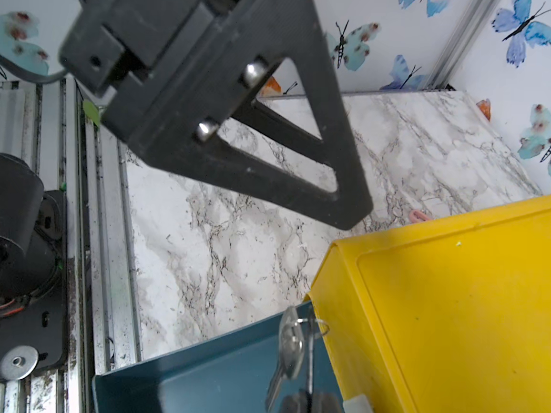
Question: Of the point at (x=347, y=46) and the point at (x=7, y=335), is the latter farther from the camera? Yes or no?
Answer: No

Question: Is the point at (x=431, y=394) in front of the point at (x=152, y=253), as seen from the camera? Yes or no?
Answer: Yes

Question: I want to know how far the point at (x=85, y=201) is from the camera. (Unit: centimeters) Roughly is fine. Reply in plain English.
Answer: It's 45 centimeters away.

